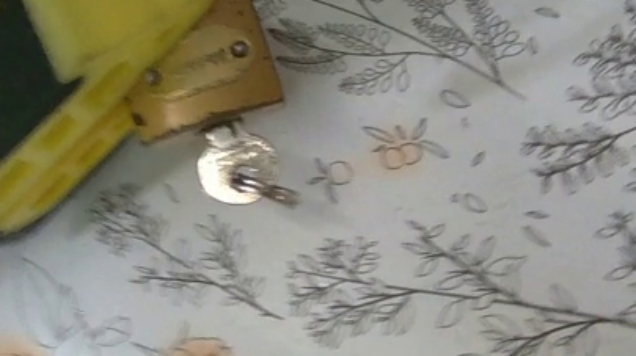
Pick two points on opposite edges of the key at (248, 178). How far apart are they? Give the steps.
Real span ≈ 1.4 cm
Edge pixels: (247, 202), (251, 135)
Span in the image = √((251 - 247)² + (202 - 135)²) = 67 px
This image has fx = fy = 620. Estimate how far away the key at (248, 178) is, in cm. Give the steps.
Depth = focal length × real span / span in the image = 620 × 1.4 / 67 = 13.0 cm
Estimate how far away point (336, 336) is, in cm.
13.6
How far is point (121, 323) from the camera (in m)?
0.154
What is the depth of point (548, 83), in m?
0.131
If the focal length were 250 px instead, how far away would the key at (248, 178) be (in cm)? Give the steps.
Depth = focal length × real span / span in the image = 250 × 1.4 / 67 = 5.2 cm
